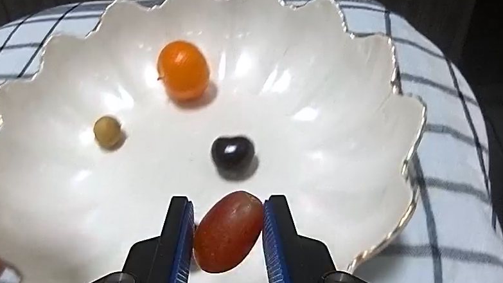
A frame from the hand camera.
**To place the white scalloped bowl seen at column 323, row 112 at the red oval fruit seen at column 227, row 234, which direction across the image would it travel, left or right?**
left

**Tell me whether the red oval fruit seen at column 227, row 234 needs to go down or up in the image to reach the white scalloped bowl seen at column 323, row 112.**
up

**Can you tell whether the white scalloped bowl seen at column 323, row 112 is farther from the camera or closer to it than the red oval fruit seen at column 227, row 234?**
farther

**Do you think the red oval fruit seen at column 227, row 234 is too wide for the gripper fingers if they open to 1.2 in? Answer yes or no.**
No

